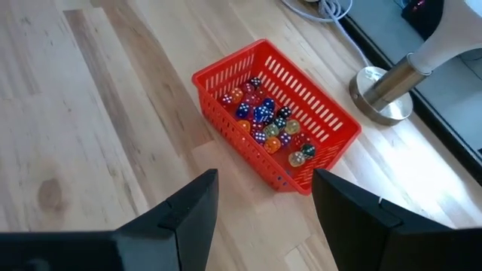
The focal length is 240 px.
teleop check: sideways distance from claw to the red basket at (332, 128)?
[A] right by 3.5in [B] left by 3.5in
A
Tell me whether the jaws would still fall short of the lamp once pushed 20in along their axis.
[A] Yes [B] No
B
distance left right from fingers to the lamp?
[A] right by 7.3in [B] left by 7.3in
A
Estimate the distance from the fingertips to the dice at (283, 113).
[A] 7.6in [B] 4.1in [C] 2.2in [D] 14.0in
A
gripper to the orange die at (272, 144): go left or go right?
[A] right [B] left
A
What's the distance from my viewpoint to the orange die at (272, 144)?
[A] 66.9in [B] 19.7in [C] 36.3in [D] 10.7in
D
